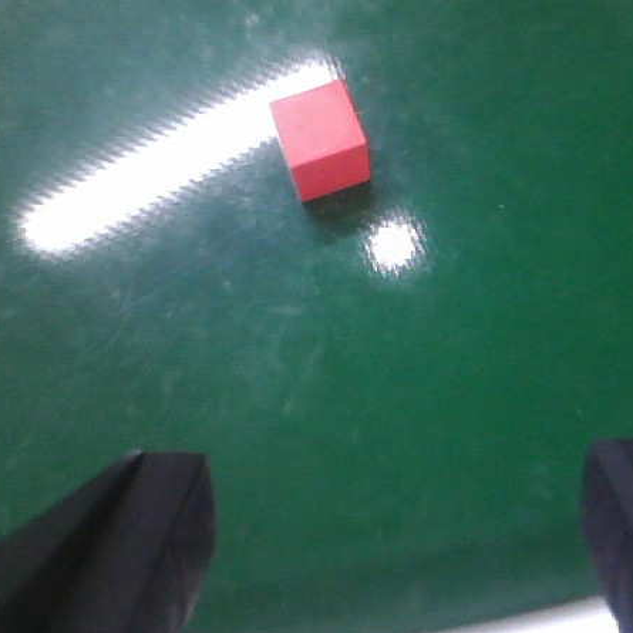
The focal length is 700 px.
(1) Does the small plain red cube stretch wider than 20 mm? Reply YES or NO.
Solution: YES
